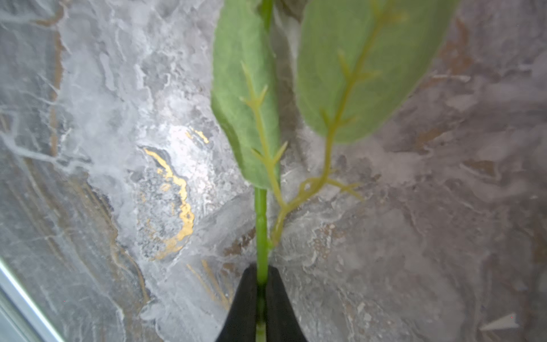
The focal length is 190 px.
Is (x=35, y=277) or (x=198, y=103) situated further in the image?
(x=35, y=277)

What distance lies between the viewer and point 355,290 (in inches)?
3.82

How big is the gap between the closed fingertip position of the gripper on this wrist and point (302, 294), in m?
0.022

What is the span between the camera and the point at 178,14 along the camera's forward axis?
74 mm

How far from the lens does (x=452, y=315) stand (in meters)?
0.099

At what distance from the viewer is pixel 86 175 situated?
0.088 m

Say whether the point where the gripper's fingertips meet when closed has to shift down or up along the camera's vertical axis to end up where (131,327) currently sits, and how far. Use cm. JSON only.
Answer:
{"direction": "down", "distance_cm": 3.1}

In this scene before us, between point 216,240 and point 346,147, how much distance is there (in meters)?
0.072

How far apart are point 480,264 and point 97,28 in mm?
196

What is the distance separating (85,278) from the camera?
0.328ft

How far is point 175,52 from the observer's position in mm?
76

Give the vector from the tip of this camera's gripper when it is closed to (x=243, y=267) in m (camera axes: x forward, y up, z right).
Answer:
(0.001, 0.004, -0.010)

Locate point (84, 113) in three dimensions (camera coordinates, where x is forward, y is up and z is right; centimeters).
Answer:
(8.2, 2.2, -7.7)

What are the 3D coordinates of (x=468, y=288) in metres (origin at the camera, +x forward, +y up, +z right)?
(0.095, -0.056, 0.103)

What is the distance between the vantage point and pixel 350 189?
8.6cm

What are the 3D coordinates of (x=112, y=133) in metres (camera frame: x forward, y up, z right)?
(0.084, 0.014, -0.066)

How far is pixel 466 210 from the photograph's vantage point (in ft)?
0.285

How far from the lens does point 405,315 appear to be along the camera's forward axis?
0.326 feet

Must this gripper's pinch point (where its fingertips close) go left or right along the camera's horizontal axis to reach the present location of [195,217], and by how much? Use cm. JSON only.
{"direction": "left", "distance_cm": 3.2}

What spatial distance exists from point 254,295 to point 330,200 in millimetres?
49

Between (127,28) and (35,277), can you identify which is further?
(35,277)

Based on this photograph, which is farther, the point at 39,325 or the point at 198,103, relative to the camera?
the point at 39,325

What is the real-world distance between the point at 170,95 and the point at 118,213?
59 millimetres

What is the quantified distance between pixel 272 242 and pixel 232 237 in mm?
20

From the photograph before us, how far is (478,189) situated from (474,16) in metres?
0.065
